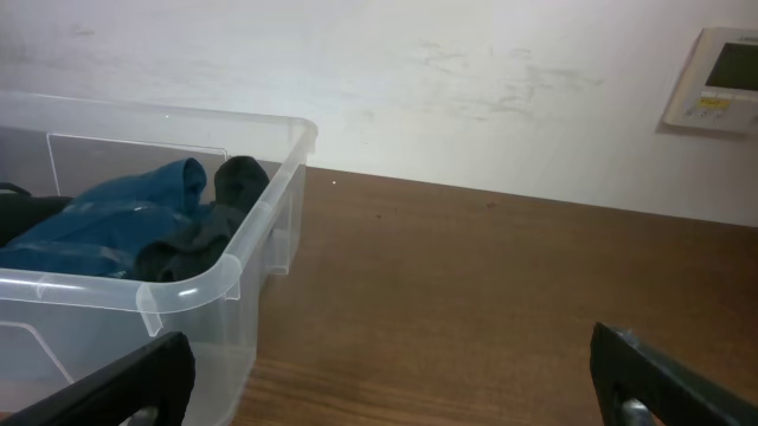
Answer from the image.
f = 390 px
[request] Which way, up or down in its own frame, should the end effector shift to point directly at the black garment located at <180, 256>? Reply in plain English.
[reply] In the gripper's frame, the vertical direction toward the black garment located at <180, 256> is down.
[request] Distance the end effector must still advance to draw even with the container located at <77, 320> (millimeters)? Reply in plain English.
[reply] The remaining forward travel before the fingers are even with the container located at <77, 320> is 71 mm.
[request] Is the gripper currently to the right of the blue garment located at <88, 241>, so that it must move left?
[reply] yes
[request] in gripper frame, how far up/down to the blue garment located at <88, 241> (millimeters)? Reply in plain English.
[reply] The TCP, moving up or down in the gripper's own frame to center on the blue garment located at <88, 241>, needs to go 76 mm down.
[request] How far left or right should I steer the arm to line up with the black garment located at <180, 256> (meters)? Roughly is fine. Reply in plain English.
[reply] I need to move sideways to line up with the black garment located at <180, 256>, and the move is 0.12 m to the left.
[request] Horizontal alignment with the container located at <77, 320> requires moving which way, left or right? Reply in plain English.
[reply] Horizontally, the container located at <77, 320> is offset from the gripper to the left.
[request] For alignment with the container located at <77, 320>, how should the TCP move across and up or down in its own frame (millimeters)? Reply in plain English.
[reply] To line the gripper up with the container located at <77, 320> in its own frame, it should move 143 mm to the left and 51 mm down.
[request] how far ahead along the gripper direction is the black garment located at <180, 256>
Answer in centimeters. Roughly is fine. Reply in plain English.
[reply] The gripper's remaining advance to be level with the black garment located at <180, 256> is 14 cm.
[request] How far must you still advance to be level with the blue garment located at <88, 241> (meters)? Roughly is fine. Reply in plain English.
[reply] Along where the gripper points, the separation between its tips and the blue garment located at <88, 241> is 0.19 m.
